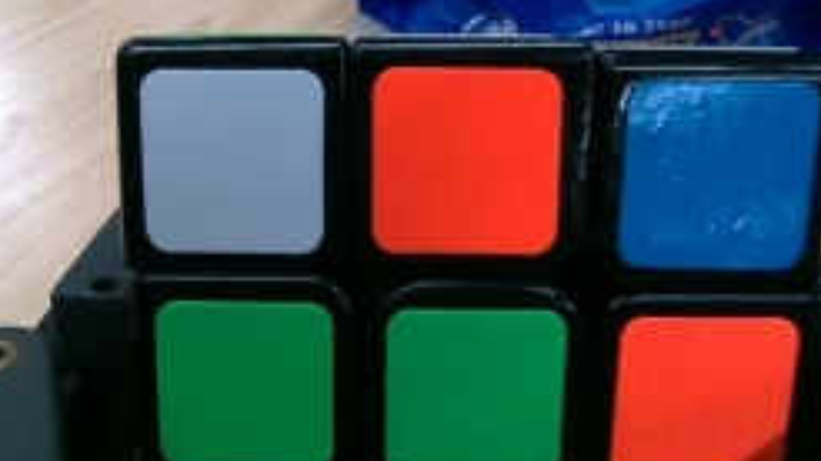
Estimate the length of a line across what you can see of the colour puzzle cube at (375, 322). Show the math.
Real size ≈ 6.8 cm
Edge pixels: (135, 322), (815, 322)
Apparent size = 815 − 135 = 680 px
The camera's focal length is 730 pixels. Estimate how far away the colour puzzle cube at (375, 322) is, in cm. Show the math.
Depth = focal length × real size / apparent size = 730 × 6.8 / 680 = 7.3 cm
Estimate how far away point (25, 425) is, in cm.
6.2
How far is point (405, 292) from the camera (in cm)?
7.1
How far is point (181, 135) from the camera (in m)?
0.071
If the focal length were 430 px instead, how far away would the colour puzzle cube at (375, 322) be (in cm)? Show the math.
Depth = focal length × real size / apparent size = 430 × 6.8 / 680 = 4.3 cm
